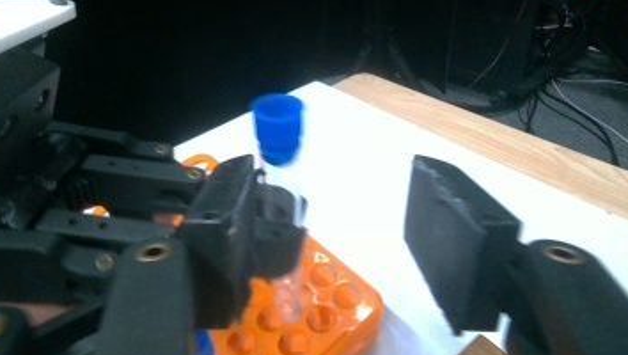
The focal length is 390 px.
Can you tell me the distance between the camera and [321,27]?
4.842 feet

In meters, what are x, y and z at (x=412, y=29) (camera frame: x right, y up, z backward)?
(0.392, 0.594, -1.546)

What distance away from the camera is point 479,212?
7.4cm

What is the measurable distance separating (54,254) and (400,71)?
1.610m

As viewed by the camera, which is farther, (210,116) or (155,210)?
(210,116)

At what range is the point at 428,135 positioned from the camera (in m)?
0.457

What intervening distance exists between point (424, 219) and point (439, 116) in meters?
0.463

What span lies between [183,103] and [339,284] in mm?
1080

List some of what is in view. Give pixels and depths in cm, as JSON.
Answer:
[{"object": "orange rack", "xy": [330, 315], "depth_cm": 24.2}, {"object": "tube", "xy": [279, 162], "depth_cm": 12.5}]

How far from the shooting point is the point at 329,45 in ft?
5.068

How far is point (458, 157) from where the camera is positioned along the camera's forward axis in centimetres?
42.1

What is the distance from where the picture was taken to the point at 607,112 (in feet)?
5.086

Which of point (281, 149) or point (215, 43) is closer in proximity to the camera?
point (281, 149)

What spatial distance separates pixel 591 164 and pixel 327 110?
305mm

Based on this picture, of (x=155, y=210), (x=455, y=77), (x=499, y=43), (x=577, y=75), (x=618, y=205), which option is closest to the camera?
(x=155, y=210)

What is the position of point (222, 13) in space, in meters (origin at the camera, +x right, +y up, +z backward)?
(-0.282, 0.505, -1.156)

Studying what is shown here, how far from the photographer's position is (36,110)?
13.9cm

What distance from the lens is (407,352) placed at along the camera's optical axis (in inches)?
10.53
